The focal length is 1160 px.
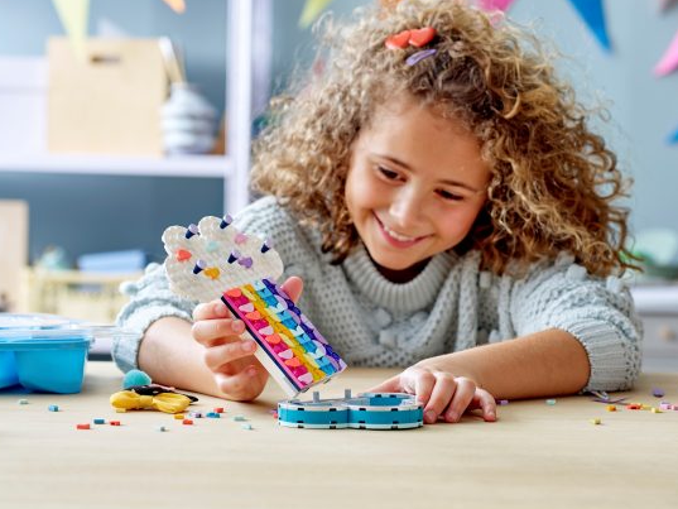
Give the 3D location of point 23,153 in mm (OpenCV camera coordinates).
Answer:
(-721, -231, 2658)

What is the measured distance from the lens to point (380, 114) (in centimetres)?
131

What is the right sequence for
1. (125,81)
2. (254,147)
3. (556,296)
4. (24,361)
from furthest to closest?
(125,81) > (254,147) > (556,296) > (24,361)

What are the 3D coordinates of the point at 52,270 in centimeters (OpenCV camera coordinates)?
(-66, 4, 267)

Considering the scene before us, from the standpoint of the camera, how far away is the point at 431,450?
72 centimetres

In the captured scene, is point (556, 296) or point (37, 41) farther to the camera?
point (37, 41)

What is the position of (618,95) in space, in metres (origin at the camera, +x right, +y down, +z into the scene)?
(0.68, -0.39, 2.83)

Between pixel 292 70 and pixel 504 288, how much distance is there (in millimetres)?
1533

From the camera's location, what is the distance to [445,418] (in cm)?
86

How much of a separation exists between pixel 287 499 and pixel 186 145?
2.09m

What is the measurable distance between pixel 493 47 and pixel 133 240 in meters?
1.72

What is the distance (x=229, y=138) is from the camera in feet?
8.60

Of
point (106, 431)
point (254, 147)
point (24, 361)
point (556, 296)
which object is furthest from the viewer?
point (254, 147)

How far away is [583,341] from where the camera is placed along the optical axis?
1.12 meters

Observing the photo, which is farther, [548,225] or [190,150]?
[190,150]

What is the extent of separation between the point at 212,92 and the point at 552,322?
1829mm

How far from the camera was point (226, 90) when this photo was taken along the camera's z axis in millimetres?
2871

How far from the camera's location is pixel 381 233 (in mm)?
1302

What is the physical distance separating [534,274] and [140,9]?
5.92ft

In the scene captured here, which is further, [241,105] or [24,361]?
[241,105]

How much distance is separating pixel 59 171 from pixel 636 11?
1.45m

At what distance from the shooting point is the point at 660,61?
9.27 ft

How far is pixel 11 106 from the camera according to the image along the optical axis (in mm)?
2724
